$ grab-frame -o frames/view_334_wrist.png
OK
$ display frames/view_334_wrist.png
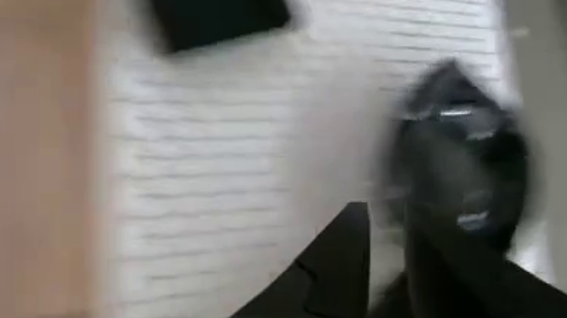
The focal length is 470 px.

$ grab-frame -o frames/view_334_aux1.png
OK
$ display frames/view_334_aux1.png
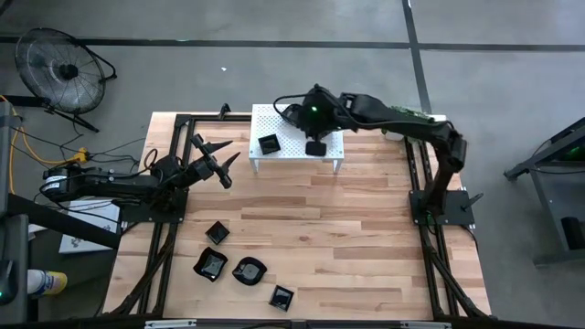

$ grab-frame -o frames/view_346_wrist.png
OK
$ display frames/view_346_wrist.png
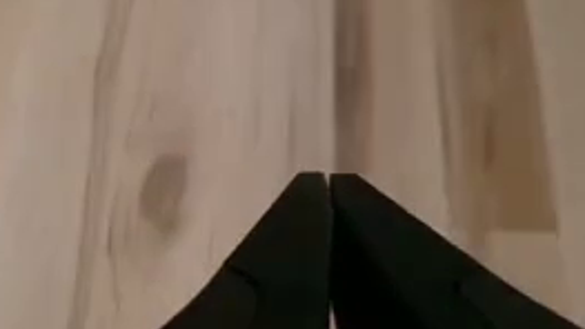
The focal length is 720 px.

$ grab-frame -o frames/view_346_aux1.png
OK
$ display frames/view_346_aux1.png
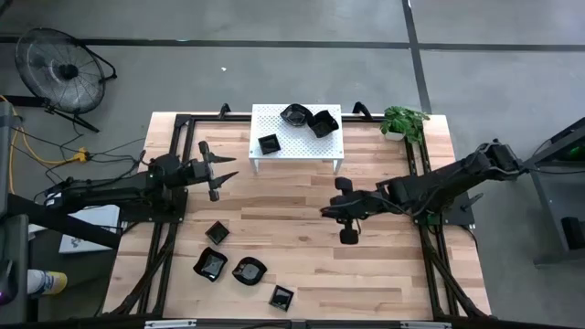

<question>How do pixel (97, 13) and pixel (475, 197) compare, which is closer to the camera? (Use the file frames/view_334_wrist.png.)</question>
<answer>Pixel (475, 197)</answer>
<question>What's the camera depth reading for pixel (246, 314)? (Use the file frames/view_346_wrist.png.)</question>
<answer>Roughly 2.6 inches</answer>
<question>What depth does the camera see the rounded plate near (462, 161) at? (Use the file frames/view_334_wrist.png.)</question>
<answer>Roughly 8.0 inches</answer>
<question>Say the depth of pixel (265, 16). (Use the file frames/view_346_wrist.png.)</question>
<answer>Roughly 12.2 inches</answer>
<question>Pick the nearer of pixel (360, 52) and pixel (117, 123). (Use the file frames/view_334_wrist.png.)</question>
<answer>Pixel (117, 123)</answer>
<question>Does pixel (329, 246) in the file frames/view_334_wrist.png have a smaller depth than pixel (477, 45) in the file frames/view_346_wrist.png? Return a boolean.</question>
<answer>True</answer>
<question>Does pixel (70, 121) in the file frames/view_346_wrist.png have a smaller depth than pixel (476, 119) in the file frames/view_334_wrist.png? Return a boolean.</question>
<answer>False</answer>
